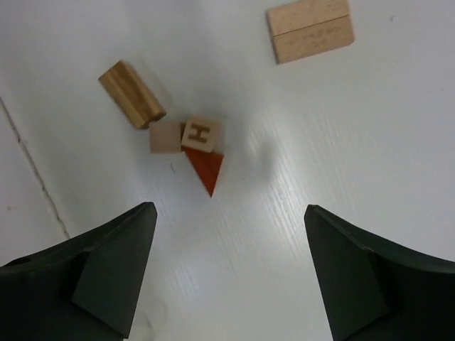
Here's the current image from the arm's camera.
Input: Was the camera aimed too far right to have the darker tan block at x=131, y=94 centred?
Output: Yes.
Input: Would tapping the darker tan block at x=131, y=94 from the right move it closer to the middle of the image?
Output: No.
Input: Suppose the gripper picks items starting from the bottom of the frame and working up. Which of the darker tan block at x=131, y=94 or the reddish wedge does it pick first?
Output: The reddish wedge.
